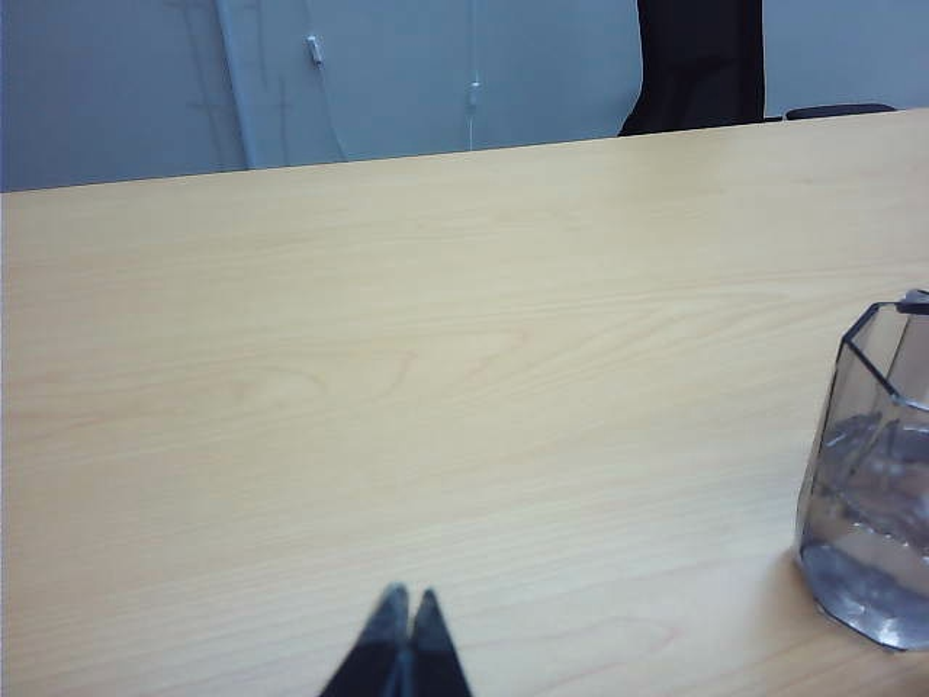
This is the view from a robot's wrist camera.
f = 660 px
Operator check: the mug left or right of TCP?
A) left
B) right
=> B)
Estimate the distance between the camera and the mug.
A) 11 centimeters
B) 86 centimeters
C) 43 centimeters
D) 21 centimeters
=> D)
